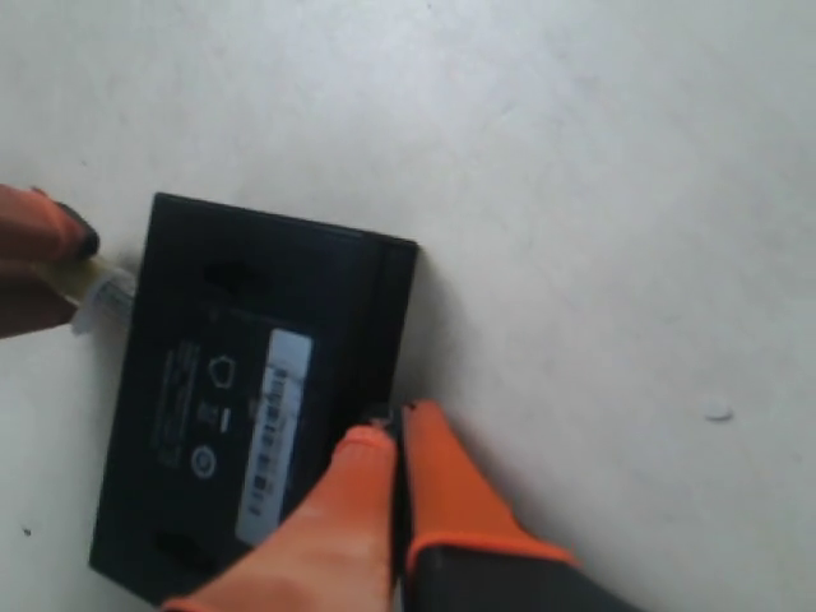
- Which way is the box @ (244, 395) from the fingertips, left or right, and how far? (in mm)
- That's 29 mm to the left.
